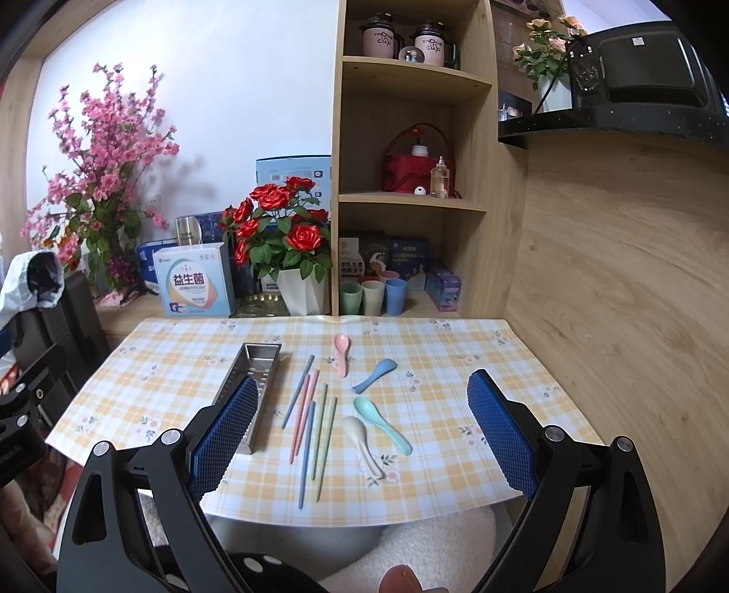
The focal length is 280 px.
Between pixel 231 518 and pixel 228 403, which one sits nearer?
pixel 228 403

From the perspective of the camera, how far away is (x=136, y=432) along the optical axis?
37.7 centimetres

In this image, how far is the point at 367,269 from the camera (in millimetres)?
971

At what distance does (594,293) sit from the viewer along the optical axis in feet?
1.470

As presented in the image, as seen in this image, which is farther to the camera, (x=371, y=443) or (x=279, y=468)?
(x=371, y=443)

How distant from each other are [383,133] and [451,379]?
2.766ft

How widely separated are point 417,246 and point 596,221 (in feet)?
2.188

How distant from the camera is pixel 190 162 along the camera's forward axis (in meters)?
0.890

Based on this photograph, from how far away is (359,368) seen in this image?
2.046 feet

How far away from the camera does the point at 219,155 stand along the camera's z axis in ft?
2.937

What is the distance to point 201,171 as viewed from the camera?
35.92 inches

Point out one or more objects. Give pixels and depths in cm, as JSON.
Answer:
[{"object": "metal tray", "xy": [255, 365], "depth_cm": 61.3}]

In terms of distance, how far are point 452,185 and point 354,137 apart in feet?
1.271

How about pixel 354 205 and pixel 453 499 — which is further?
pixel 354 205

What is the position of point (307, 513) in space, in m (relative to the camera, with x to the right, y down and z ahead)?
(-0.073, 0.295, 0.309)

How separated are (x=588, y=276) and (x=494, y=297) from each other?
35.9 centimetres

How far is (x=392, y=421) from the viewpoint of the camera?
18.95 inches

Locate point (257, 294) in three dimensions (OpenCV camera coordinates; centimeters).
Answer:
(-38.9, -3.3, 102.1)
